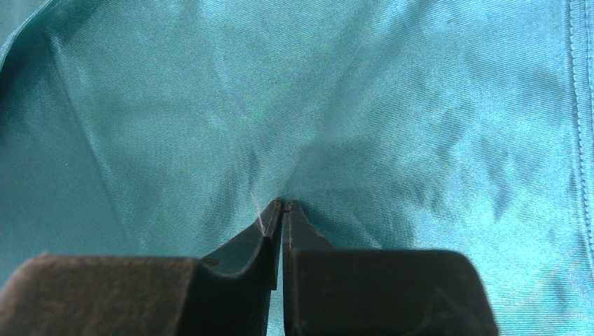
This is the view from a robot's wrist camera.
- How much distance separates the camera from point x=460, y=280, in inches?
= 1.2
- How far back from the lens is point x=408, y=124, in inches?
= 5.1
- How far back from the lens is point x=58, y=69, in inches?
= 6.5
- I need to know: is point x=111, y=173 nearer the camera than point x=335, y=77 is? Yes or no?
= no
- Camera distance of point x=452, y=177, in inches?
= 5.1
- I'd like the distance from the camera to point x=294, y=38. In inches, please.
= 5.2
